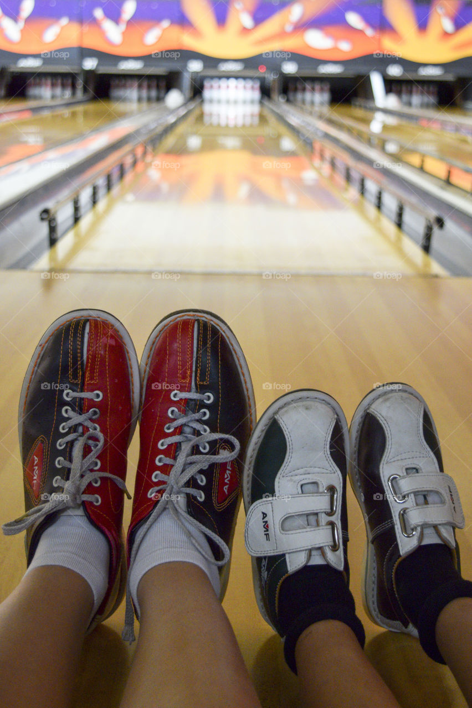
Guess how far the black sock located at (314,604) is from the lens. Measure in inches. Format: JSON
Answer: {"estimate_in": 22.7}
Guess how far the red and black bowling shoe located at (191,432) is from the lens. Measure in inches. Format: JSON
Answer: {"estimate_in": 27.4}
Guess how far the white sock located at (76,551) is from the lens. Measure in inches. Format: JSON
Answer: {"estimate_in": 23.4}
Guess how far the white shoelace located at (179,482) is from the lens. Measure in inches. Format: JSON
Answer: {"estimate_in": 25.5}
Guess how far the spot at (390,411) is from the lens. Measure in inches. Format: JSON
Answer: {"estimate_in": 27.6}
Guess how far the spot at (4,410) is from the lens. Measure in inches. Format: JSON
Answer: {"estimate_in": 32.1}
